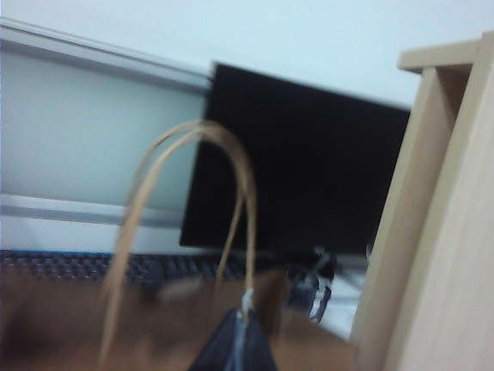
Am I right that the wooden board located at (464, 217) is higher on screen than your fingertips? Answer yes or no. Yes.
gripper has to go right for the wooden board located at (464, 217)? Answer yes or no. Yes.
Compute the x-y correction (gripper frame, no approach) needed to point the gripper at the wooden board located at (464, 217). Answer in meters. Right by 0.117 meters / down by 0.062 meters.
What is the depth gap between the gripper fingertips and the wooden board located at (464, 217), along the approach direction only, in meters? 0.127 meters.
